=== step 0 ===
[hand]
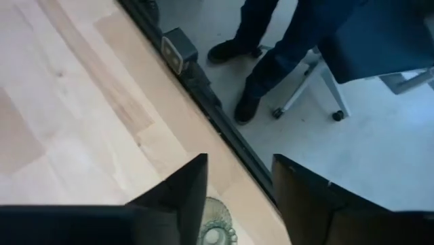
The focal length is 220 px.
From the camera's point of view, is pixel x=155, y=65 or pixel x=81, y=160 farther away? pixel x=155, y=65
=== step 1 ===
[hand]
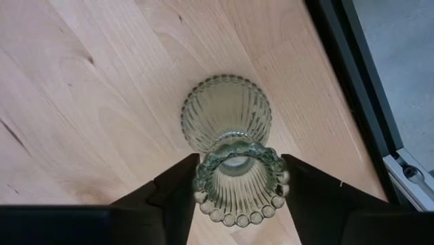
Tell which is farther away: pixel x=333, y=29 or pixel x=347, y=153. pixel x=347, y=153
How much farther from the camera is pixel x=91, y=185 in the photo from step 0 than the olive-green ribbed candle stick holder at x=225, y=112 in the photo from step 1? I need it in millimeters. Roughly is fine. 119
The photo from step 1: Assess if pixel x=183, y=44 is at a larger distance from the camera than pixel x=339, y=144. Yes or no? no
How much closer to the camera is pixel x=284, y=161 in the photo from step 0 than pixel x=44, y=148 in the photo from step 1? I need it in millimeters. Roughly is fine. 81
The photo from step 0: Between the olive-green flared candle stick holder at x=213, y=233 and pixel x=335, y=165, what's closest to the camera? olive-green flared candle stick holder at x=213, y=233
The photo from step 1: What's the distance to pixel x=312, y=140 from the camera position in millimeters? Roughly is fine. 185
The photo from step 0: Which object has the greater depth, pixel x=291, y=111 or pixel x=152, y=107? pixel x=291, y=111
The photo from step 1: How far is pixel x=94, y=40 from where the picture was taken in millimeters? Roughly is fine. 153
